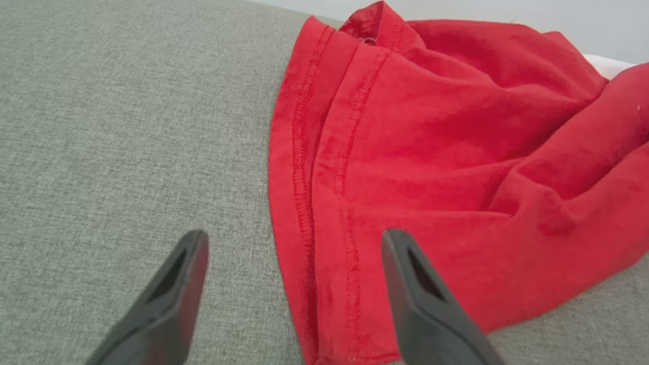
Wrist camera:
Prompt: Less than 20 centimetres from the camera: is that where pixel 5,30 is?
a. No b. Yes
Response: a

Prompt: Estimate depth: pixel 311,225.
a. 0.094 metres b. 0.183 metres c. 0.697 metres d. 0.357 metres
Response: b

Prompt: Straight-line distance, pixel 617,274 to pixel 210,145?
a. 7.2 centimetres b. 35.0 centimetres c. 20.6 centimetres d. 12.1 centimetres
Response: c

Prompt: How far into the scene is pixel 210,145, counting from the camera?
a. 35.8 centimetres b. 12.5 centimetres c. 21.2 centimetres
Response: c

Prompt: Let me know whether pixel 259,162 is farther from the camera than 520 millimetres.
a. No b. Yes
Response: a

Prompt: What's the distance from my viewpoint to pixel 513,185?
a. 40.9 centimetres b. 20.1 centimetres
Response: b

